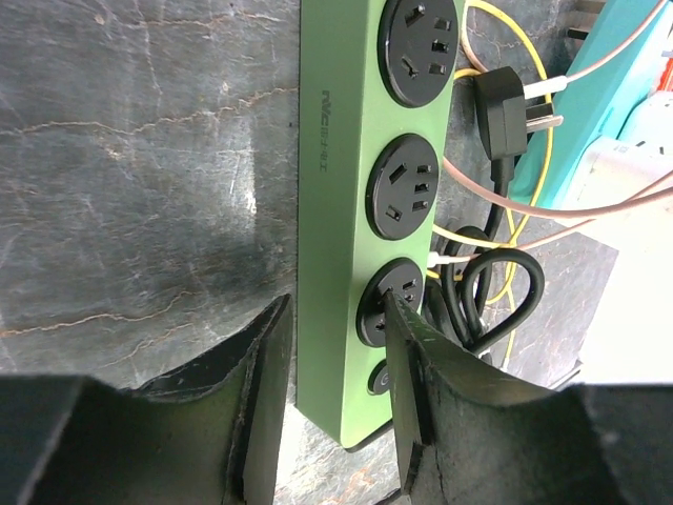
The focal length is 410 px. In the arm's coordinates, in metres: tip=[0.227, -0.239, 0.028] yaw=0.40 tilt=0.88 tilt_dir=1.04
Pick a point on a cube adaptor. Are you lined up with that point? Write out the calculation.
Cube adaptor: at (498, 88)
Where the gripper would land if lowered straight down: (337, 305)
Error right in the image ≈ 0.092 m
Error up in the image ≈ 0.072 m
Image right, in the arm's axes = (cos(yaw), sin(yaw)) = (cos(0.40), sin(0.40)) = (0.921, 0.389)
Image up, in the arm's axes = (-sin(yaw), cos(yaw)) = (-0.389, 0.921)
Move = error right · image right + error up · image up = 0.092 · (0.921, 0.389) + 0.072 · (-0.389, 0.921) = (0.057, 0.102) m
Goal = tip + move = (0.227, -0.239) + (0.057, 0.102) = (0.284, -0.137) m
Length of the move = √(0.057² + 0.102²) = 0.117 m
Lined up (within 0.02 m)? 0.117 ≥ 0.02, so no
